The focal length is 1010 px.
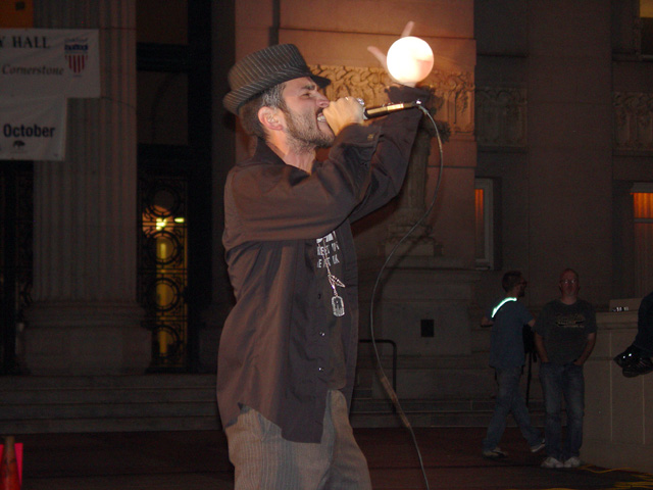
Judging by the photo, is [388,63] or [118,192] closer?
[388,63]

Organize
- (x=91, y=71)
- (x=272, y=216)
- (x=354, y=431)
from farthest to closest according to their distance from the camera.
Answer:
(x=91, y=71) > (x=354, y=431) > (x=272, y=216)

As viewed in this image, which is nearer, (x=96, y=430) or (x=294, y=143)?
(x=294, y=143)

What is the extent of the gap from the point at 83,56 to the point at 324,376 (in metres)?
14.2

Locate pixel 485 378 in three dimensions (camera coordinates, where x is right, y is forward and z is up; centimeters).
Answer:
(257, 1634, -215)

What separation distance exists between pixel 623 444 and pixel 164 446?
536 cm

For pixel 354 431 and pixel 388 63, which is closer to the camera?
pixel 388 63

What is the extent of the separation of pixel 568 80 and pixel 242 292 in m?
18.1

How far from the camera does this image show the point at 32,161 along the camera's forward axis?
61.2 feet

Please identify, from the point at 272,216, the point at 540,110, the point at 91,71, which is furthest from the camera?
the point at 540,110

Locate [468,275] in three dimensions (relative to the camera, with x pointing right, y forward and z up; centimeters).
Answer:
(239, 1700, -51)

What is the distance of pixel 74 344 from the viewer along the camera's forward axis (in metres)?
16.2

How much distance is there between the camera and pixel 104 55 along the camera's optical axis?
55.2ft

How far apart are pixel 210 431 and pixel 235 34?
729cm

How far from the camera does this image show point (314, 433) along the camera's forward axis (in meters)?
3.41

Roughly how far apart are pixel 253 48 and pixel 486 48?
5253 millimetres

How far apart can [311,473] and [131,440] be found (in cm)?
1004

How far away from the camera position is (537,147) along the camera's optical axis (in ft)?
66.8

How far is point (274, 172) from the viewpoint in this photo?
346 centimetres

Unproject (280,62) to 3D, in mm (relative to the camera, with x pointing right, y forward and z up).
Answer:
(-170, 3699, 667)

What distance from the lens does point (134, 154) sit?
55.5 ft

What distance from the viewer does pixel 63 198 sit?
16.6 meters

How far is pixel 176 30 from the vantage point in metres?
19.9
